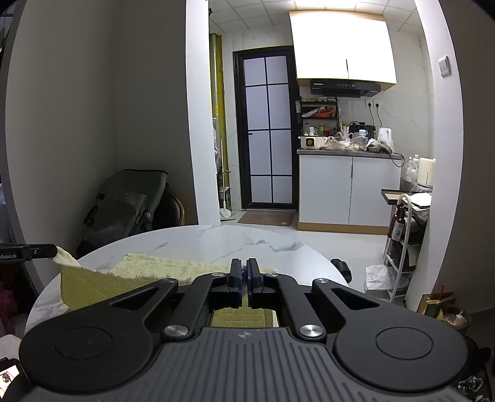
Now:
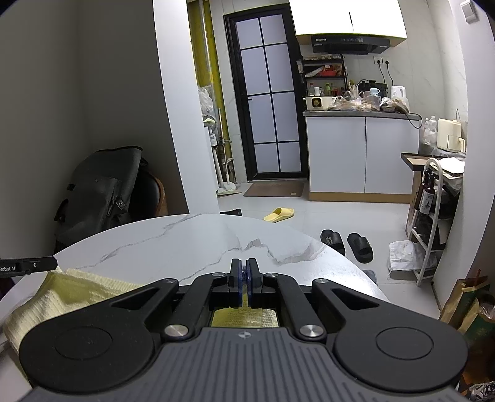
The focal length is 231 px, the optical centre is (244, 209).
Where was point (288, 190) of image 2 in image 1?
[279, 220]
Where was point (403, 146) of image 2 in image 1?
[385, 183]
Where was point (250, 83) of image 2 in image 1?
[251, 119]
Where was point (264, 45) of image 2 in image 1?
[267, 84]
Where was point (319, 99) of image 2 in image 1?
[312, 139]
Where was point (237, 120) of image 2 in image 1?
[237, 152]
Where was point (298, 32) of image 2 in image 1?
[298, 76]
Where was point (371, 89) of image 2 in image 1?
[360, 130]
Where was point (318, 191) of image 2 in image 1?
[306, 222]
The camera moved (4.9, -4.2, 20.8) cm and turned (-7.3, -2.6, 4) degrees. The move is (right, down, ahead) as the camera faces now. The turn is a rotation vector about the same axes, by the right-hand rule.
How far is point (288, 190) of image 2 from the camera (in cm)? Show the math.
Same point in image 1: (279, 220)
Lens distortion: small
Corrected for the turn = (279, 220) rotated by (7.3, 2.6, -4) degrees = (290, 188)
Parallax in x = 290 − 288 = 2 px, too small to triangulate
Depth ≈ 225.2 cm
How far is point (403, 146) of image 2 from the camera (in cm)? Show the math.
Same point in image 1: (385, 183)
Lens distortion: too large to triangulate
Depth ≈ 147.5 cm
